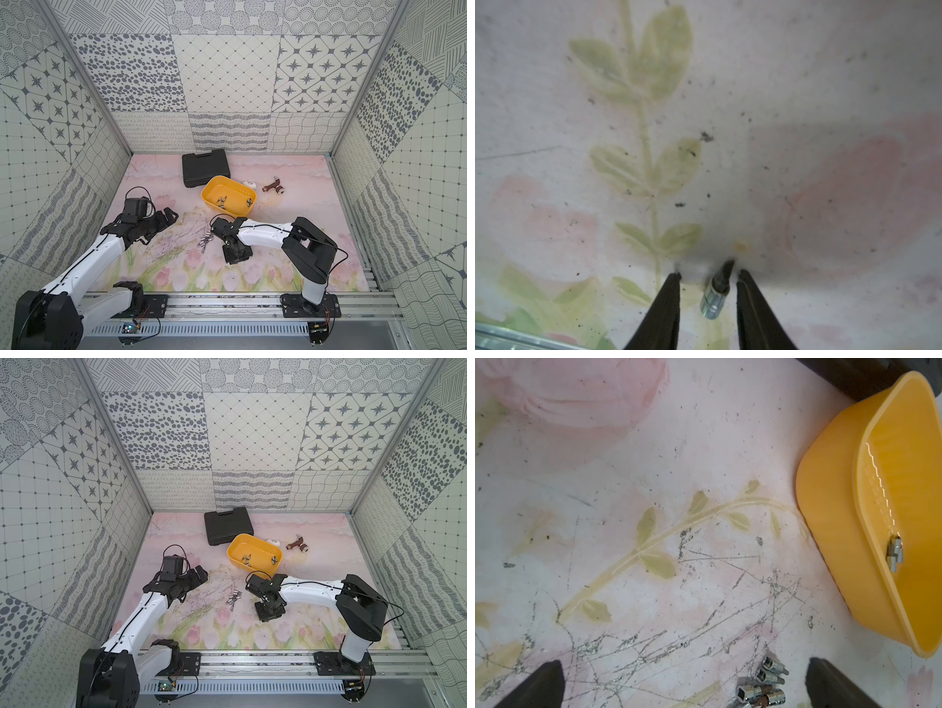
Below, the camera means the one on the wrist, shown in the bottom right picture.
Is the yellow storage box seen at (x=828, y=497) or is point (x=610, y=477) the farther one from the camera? The yellow storage box seen at (x=828, y=497).
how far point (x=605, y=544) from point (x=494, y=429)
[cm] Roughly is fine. 8 cm.
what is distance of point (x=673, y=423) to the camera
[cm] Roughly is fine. 18 cm.
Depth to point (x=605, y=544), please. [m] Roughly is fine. 0.16 m.
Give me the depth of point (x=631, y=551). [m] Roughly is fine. 0.17 m.
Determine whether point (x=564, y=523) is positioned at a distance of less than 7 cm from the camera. No.
